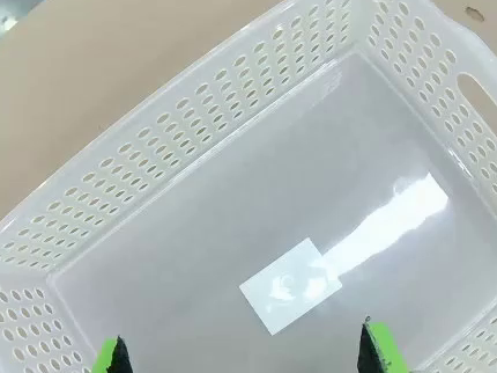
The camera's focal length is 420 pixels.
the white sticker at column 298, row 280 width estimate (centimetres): 3
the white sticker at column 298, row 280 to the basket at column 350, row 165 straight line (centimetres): 8
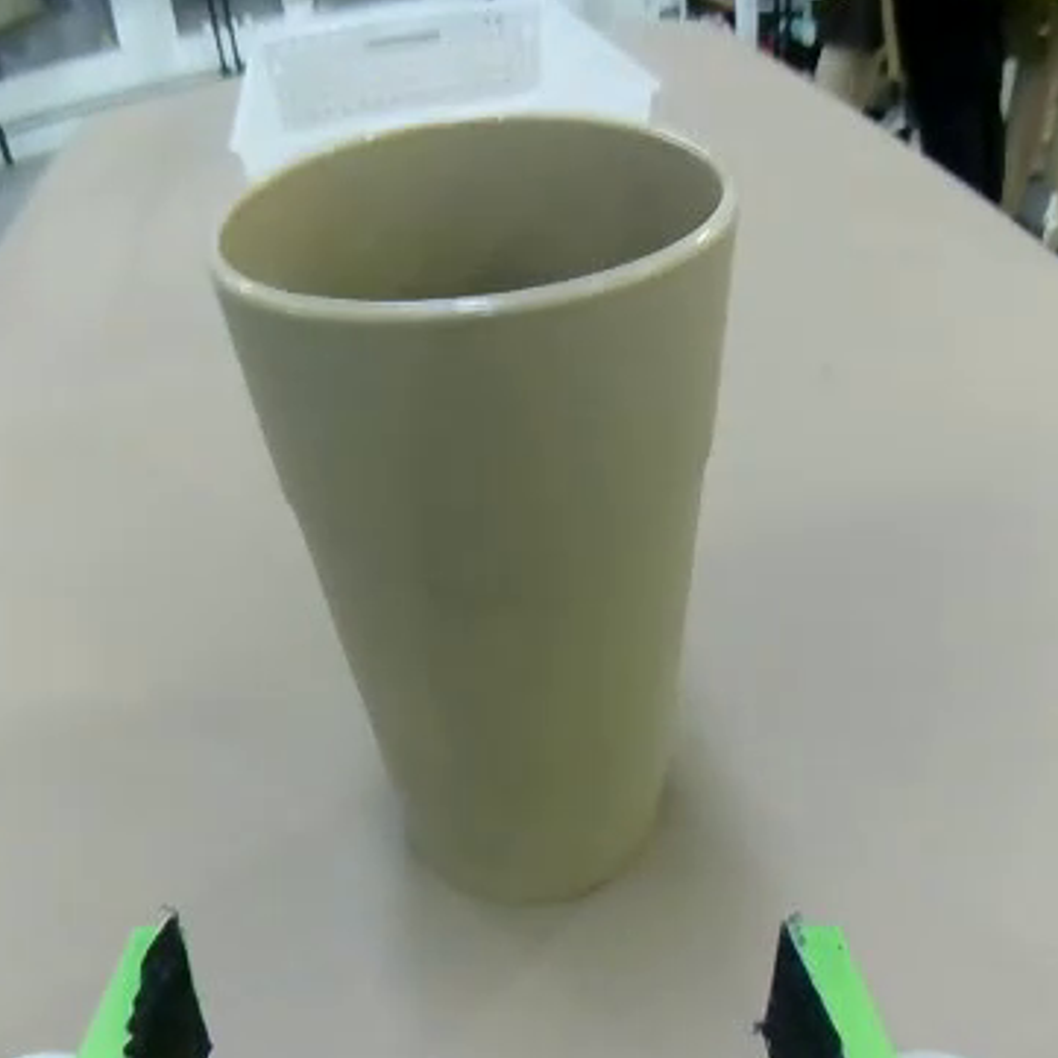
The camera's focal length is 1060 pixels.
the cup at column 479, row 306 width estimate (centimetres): 7
